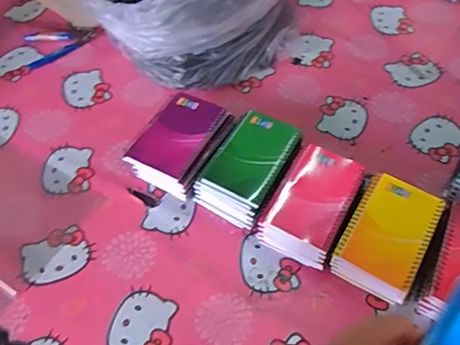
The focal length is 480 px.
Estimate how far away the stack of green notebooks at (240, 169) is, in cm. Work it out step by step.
Endpoints: (275, 119), (217, 215)
Real size ≈ 15.1 cm
Apparent size = sqrt((275 - 217)^2 + (215 - 119)^2) = 112 px
Distance from the camera = focal length * real size / apparent size = 480 * 15.1 / 112 = 64.7 cm
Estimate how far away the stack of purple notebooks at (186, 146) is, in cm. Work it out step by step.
Endpoints: (204, 100), (150, 184)
Real size ≈ 14.0 cm
Apparent size = sqrt((204 - 150)^2 + (184 - 100)^2) = 100 px
Distance from the camera = focal length * real size / apparent size = 480 * 14.0 / 100 = 67.2 cm
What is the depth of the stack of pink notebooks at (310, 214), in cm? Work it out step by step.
Endpoints: (333, 152), (285, 256)
Real size ≈ 14.5 cm
Apparent size = sqrt((333 - 285)^2 + (256 - 152)^2) = 115 px
Distance from the camera = focal length * real size / apparent size = 480 * 14.5 / 115 = 60.5 cm
